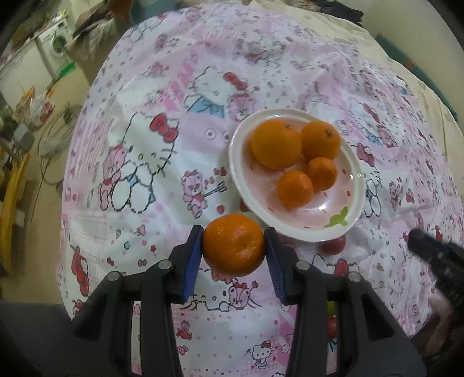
What gripper opening do I need for the mandarin seen at (295, 191)? Use millimetres. A rough figure will do.
Answer:
41
The small dark round fruit seen at (334, 246) and the small orange seen at (232, 238): which one is nearer to the camera?
Answer:
small orange
